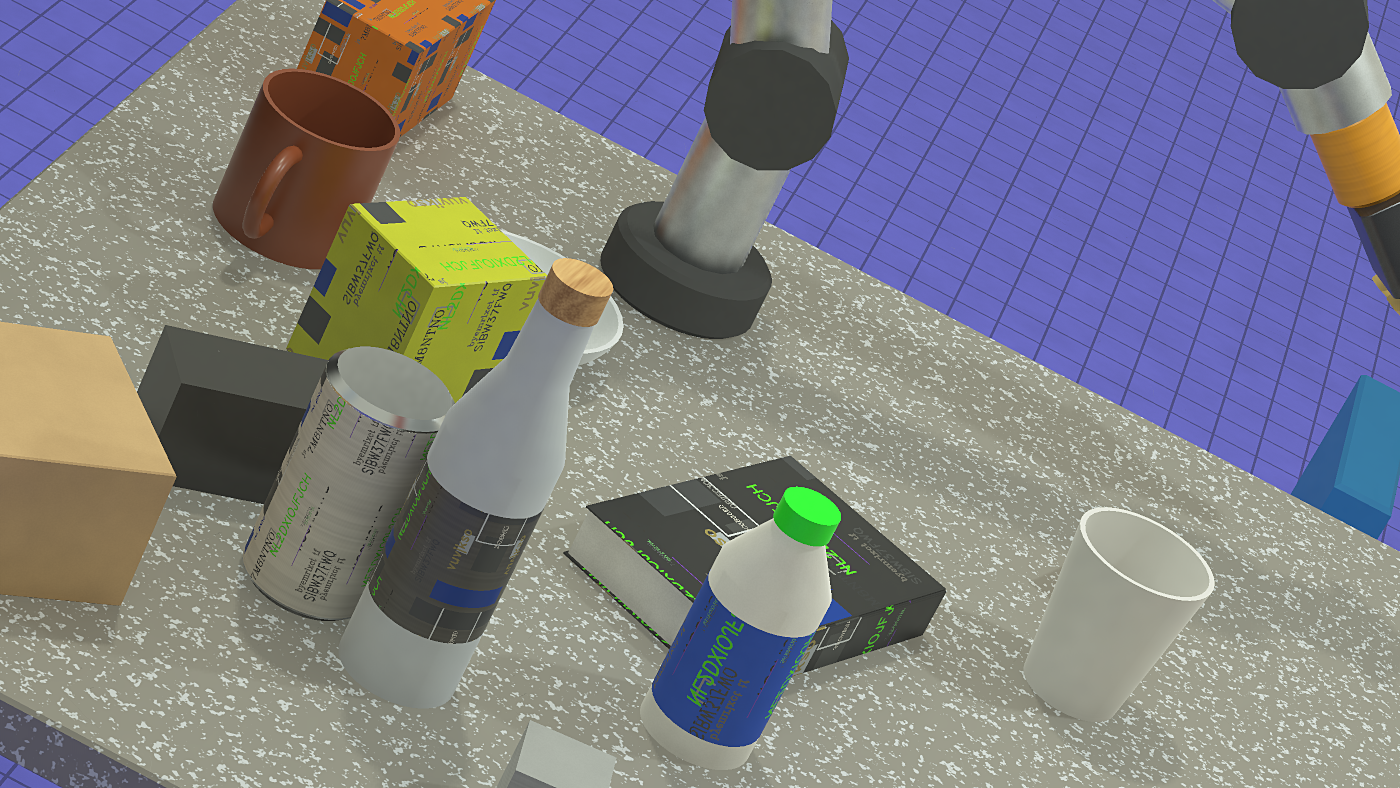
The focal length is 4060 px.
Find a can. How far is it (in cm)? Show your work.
Position in the image: (344, 481)
Endpoints: (282, 607), (403, 356)
Size in the image = √((403 − 282)² + (607 − 356)²) = 279 px
Physical size ≈ 13.3 cm
Distance from the camera = focal length × physical size / size in the image = 4060 × 13.3 / 279 = 193.5 cm
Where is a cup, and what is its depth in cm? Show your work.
Position in the image: (1113, 612)
Endpoints: (1036, 693), (1167, 528)
Size in the image = √((1167 − 1036)² + (693 − 528)²) = 211 px
Physical size ≈ 11.5 cm
Distance from the camera = focal length × physical size / size in the image = 4060 × 11.5 / 211 = 221.3 cm
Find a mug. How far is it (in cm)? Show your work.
Position in the image: (303, 165)
Endpoints: (239, 141), (372, 198)
Size in the image = √((372 − 239)² + (198 − 141)²) = 145 px
Physical size ≈ 7.9 cm
Distance from the camera = focal length × physical size / size in the image = 4060 × 7.9 / 145 = 221.2 cm
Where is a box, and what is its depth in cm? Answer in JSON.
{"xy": [421, 289], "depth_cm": 208.3}
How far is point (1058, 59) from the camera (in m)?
4.80
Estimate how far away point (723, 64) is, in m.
2.29
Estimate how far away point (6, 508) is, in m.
1.83
